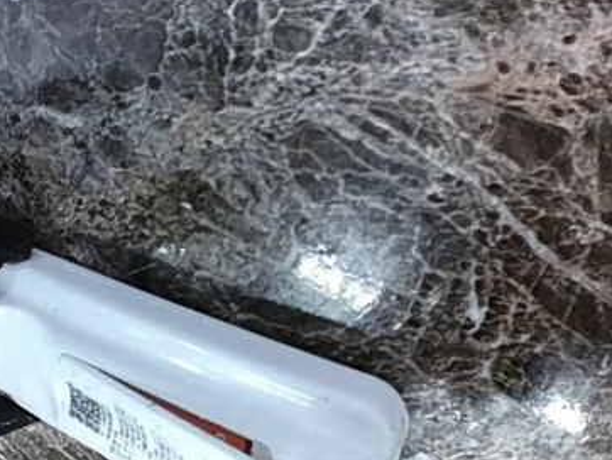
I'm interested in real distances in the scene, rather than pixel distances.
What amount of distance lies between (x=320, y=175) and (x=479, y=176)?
0.030 m

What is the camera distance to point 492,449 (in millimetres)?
113

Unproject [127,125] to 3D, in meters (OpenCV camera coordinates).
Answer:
(-0.040, -0.024, 0.125)

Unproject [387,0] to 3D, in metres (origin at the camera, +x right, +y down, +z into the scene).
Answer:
(0.015, -0.041, 0.097)

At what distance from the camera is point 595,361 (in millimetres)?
100

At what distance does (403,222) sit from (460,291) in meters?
0.017

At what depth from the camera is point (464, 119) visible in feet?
0.323

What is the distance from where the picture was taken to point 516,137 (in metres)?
0.096

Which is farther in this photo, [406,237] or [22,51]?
[22,51]

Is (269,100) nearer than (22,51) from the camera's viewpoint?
Yes

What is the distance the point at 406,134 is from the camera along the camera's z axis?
4.06 inches

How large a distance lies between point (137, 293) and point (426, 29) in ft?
0.277

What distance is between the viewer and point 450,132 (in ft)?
0.328

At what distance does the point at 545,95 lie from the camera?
9.2 centimetres

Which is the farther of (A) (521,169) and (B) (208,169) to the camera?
(B) (208,169)

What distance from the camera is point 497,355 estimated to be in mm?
108

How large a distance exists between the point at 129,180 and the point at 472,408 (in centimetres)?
9.1

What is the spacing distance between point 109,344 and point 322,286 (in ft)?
0.159

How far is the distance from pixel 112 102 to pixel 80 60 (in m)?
0.014

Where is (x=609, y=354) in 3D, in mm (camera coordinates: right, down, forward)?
(58, 23, 99)

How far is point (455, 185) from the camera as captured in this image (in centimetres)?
10.2
